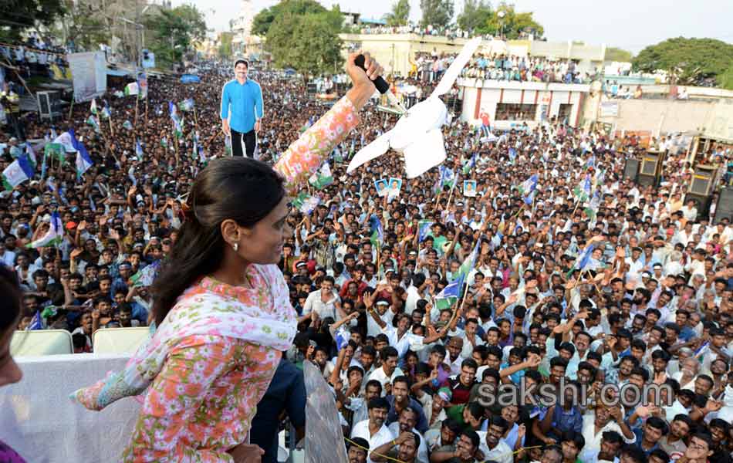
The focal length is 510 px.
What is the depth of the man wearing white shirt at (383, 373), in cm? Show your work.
Edges: (394, 347), (368, 380)
Actual size ≈ 32.6 cm
Apparent size = √((394 − 368)² + (380 − 347)²) = 42 px
Distance = focal length × actual size / apparent size = 510 × 32.6 / 42 = 395.9 cm
